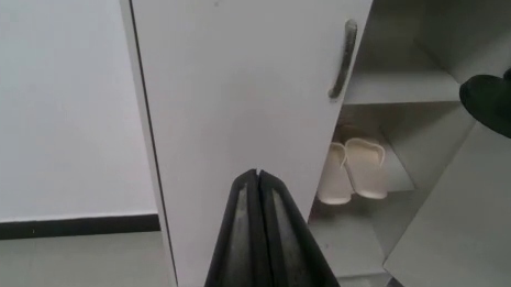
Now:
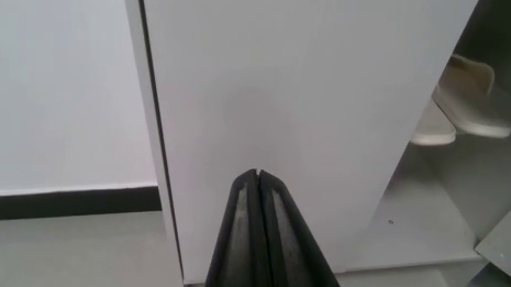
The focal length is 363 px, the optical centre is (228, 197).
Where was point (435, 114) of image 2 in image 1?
[343, 180]
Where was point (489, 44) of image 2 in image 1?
[391, 126]
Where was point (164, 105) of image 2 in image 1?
[169, 198]
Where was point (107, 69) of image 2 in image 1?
[125, 140]
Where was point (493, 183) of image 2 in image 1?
[393, 221]
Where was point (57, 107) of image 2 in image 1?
[89, 163]
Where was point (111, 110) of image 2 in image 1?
[127, 164]
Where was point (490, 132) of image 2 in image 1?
[372, 195]
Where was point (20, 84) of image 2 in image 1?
[64, 149]
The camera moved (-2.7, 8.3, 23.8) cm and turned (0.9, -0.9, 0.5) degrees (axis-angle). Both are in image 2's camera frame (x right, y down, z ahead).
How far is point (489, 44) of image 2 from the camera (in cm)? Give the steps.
Match in image 1: (391, 126)
Lens distortion: small
Corrected for the turn = (391, 126) rotated by (-0.9, 0.9, -0.5) degrees = (397, 130)
Shift in x = 397 - 489 = -92 px
Pixels from centre = 397 - 228 = 169 px
Depth = (focal length × move right - pixels from centre × move ahead) / shift = (363 × (-2.7) - 169 × 23.8) / (-92) = (-980.1 - 4022.2) / (-92) = -5002.3 / (-92) = 54.4 cm
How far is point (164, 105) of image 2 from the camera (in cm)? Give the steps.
Match in image 1: (169, 198)
Lens distortion: small
Corrected for the turn = (169, 198) rotated by (-0.9, 0.9, -0.5) degrees = (175, 204)
Shift in y = 204 - 105 = 99 px
Pixels from centre = 204 - 197 = 7 px
Depth = (focal length × move down - pixels from centre × move ahead) / shift = (363 × 8.3 - 7 × 23.8) / 99 = (3012.9 - 166.6) / 99 = 2846.3 / 99 = 28.8 cm
